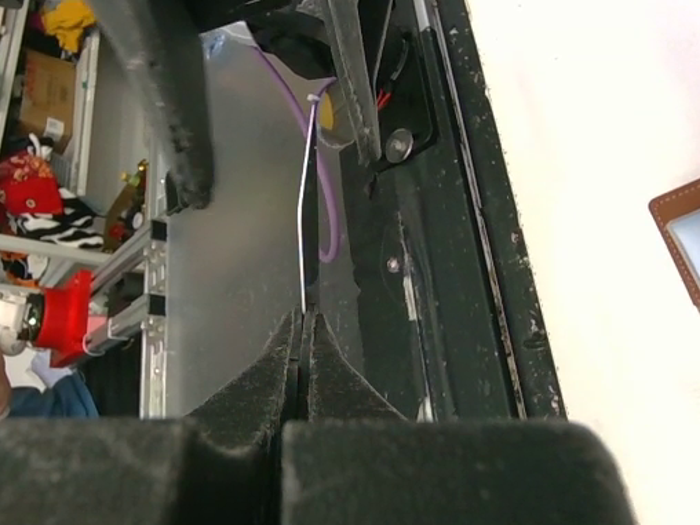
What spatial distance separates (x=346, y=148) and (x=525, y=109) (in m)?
0.187

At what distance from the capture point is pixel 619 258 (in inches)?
12.34

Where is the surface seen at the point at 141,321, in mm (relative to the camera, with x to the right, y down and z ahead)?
(-302, 86, 771)

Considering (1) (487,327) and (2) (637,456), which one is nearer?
(2) (637,456)

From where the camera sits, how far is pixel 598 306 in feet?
1.044

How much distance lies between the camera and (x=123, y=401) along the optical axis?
34.50 inches

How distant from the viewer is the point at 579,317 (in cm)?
32.5

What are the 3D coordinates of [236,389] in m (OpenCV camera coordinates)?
(-0.019, 0.021, 0.091)

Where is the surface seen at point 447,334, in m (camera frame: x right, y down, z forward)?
(0.070, 0.052, 0.395)

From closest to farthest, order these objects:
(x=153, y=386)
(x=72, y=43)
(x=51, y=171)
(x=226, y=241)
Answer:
(x=226, y=241), (x=153, y=386), (x=51, y=171), (x=72, y=43)

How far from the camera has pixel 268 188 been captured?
0.610m

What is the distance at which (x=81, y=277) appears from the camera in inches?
38.51

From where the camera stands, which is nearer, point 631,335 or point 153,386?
point 631,335

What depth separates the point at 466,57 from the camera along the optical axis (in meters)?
0.428

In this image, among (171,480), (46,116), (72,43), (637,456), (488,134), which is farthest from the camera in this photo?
(72,43)

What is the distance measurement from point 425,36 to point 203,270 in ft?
1.323

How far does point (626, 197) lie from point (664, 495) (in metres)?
0.159

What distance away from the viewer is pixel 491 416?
358mm

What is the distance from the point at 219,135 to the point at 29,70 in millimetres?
1918

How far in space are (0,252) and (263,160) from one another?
1918 mm

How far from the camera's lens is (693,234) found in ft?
0.851

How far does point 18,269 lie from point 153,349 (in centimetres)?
173.6
